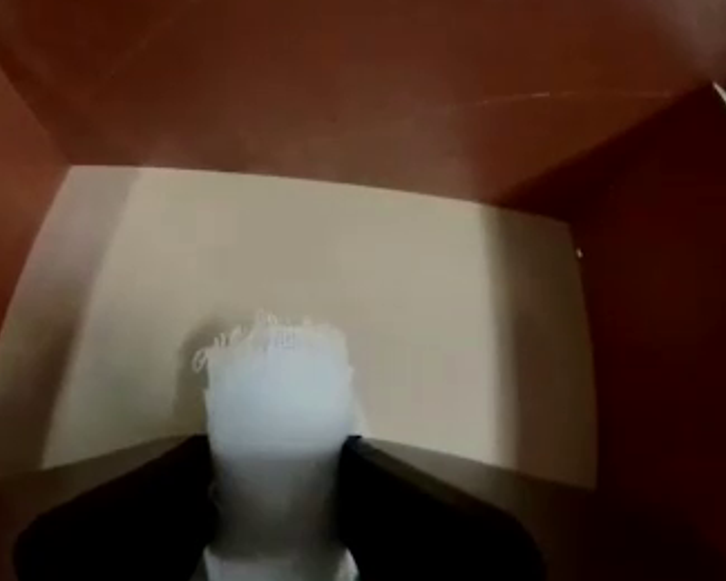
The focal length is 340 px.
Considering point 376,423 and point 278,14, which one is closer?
point 278,14

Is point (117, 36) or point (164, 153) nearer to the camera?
point (117, 36)

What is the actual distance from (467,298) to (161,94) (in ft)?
0.50

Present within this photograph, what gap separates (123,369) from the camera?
0.359 feet

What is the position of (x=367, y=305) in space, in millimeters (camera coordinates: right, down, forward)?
(2, 6, 141)

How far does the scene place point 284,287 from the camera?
135 mm

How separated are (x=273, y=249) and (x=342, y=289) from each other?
0.111 ft

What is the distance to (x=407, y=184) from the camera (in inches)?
6.18

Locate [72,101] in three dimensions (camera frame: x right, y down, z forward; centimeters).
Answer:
(-11.5, -7.9, 9.4)

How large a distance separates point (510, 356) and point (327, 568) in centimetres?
11.1

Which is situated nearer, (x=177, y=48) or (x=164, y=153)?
(x=177, y=48)

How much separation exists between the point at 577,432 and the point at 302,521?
0.437 feet

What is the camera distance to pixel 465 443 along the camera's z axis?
0.441ft

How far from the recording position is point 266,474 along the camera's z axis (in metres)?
0.08

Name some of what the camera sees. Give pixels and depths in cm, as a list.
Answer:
- drawer (293,65): 9.9 cm
- white packet (275,387): 8.8 cm

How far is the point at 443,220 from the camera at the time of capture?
162 mm

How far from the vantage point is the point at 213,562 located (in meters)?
0.09

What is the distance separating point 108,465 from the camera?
0.06 meters
